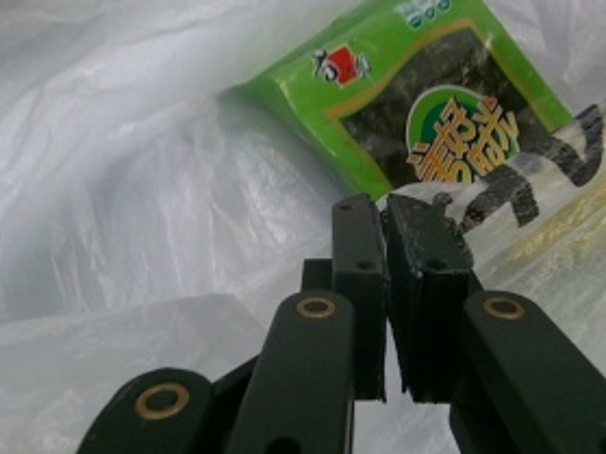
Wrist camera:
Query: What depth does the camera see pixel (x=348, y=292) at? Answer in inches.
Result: About 3.1 in.
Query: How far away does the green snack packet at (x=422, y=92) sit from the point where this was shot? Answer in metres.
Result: About 0.163 m.
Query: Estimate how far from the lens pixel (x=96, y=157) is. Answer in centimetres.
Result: About 14.7 cm.
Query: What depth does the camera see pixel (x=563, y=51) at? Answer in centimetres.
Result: About 22.3 cm.
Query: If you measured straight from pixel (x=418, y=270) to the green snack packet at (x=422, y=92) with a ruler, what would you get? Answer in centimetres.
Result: About 10.3 cm.
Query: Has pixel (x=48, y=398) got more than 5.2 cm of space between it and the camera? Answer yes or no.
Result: Yes.
